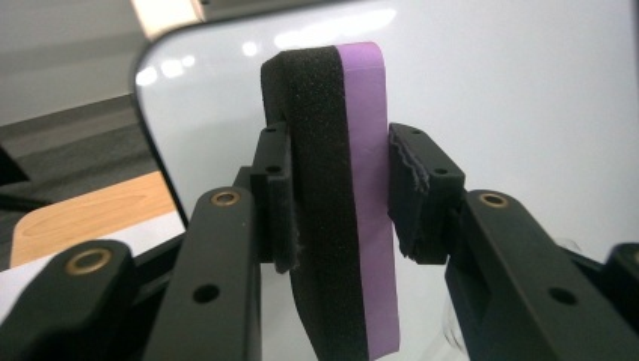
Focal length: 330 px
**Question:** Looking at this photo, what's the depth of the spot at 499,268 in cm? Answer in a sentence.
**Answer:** The spot at 499,268 is at a depth of 6.1cm.

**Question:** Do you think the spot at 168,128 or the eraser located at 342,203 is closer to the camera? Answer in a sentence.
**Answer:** Between the spot at 168,128 and the eraser located at 342,203, the one that comes first in depth is the eraser located at 342,203.

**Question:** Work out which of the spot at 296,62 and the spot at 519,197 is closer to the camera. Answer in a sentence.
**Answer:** Comparing how far the spot at 296,62 and the spot at 519,197 are from the camera, the nearer is the spot at 296,62.

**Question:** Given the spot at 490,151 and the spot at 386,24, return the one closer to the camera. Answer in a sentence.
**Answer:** Of the spot at 490,151 and the spot at 386,24, nearest the camera position is the spot at 386,24.

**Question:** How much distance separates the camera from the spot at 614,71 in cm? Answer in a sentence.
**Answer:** From the lens, the spot at 614,71 is about 27.5cm away.

